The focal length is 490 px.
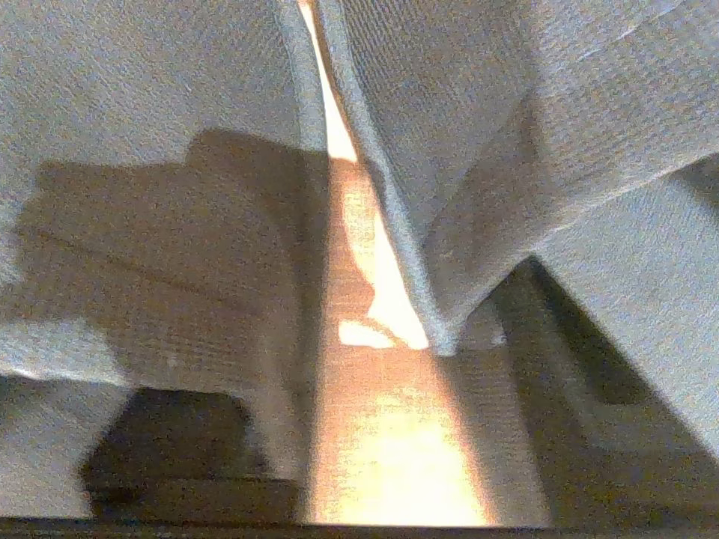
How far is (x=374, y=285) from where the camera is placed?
13.4 centimetres

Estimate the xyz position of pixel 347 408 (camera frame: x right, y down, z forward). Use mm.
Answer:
(-3, 39, 137)

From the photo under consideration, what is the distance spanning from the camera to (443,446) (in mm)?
137

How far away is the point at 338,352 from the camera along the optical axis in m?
0.14

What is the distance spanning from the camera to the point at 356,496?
0.445ft

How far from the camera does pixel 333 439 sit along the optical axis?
0.448ft

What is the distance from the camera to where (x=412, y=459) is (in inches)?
5.38

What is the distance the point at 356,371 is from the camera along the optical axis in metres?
0.14

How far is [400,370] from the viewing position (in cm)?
13.8

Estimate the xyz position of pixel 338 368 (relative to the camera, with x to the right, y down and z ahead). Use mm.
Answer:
(-6, 28, 137)

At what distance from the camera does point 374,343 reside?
138mm

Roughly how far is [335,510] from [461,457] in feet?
0.12

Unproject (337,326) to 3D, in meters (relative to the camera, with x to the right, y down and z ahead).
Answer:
(-0.006, 0.016, 0.136)
